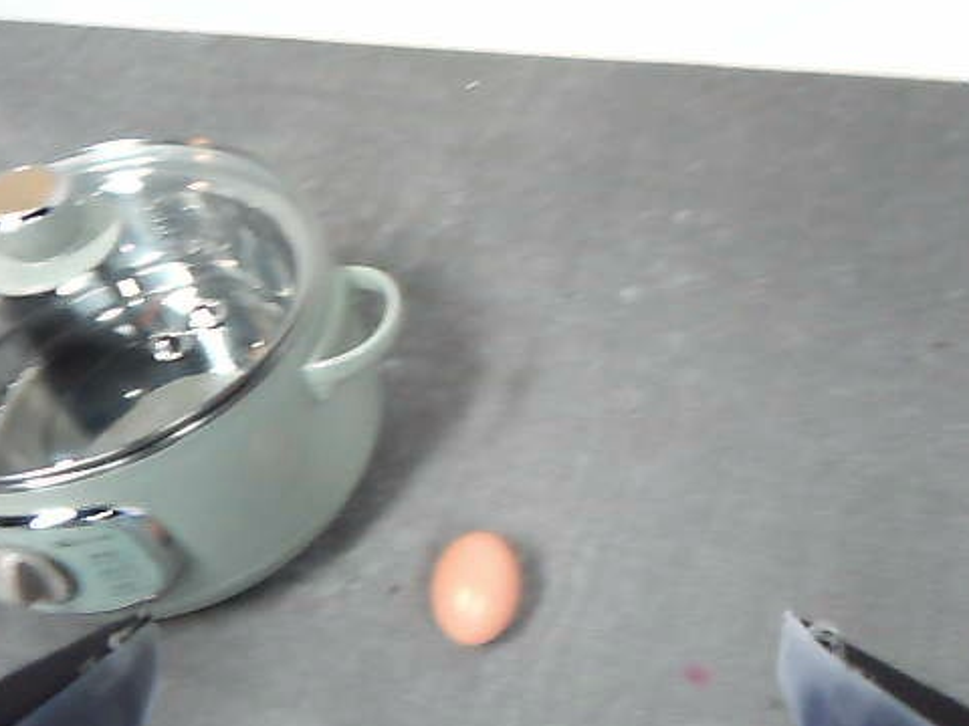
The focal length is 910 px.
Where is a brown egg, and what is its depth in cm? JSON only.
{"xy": [477, 585], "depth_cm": 43.0}
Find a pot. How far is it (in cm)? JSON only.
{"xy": [108, 384], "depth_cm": 52.4}
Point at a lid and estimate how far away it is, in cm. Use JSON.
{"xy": [91, 303], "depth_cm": 50.1}
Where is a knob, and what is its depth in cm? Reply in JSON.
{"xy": [27, 577], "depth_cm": 39.7}
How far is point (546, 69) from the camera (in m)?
0.750
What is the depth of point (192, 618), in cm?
47.9
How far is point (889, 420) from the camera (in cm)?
49.9
